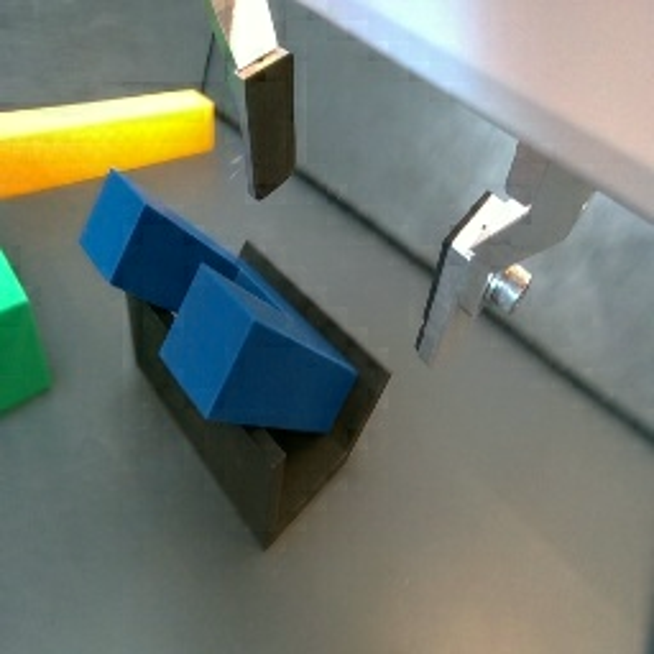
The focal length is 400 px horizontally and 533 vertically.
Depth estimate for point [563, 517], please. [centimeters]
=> 22.0 centimeters.
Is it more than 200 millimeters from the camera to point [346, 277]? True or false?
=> True.
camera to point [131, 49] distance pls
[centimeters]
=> 44.8 centimeters.
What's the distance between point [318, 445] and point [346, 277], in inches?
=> 5.6 inches.
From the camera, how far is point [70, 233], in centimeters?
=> 30.3 centimeters.
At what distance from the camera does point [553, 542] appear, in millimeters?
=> 209 millimeters.
